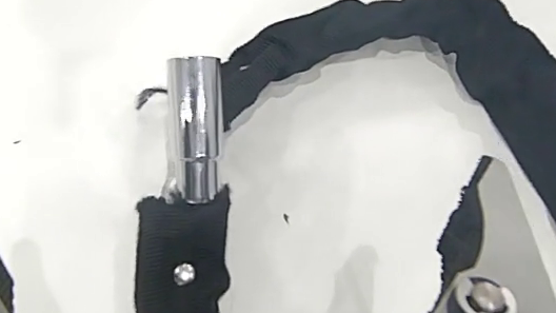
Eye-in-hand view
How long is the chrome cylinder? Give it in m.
0.049
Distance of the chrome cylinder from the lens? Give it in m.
0.171
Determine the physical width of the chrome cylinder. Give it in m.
0.019
